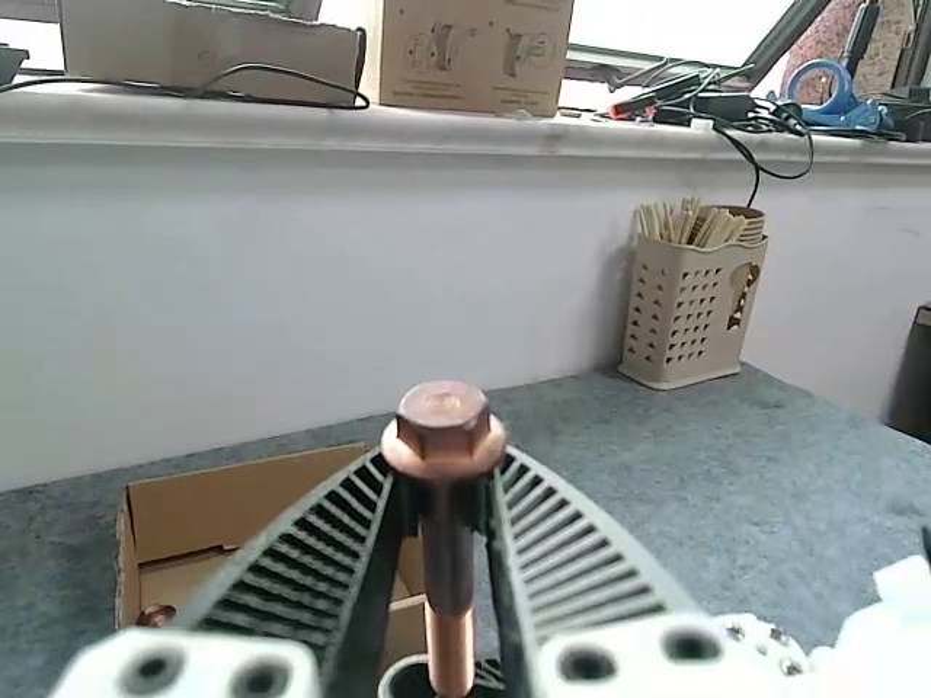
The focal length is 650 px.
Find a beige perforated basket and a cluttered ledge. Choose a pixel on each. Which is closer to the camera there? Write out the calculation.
Beige perforated basket: pixel (693, 306), depth ≈ 69.0 cm
Cluttered ledge: pixel (582, 130), depth ≈ 60.4 cm
Depths: 60.4 < 69.0
Answer: cluttered ledge
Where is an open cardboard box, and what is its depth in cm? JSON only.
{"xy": [220, 518], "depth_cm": 41.3}
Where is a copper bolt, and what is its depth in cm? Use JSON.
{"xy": [441, 419], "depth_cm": 10.9}
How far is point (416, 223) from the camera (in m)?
0.57
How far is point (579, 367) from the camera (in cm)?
74.2
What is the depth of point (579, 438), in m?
0.60
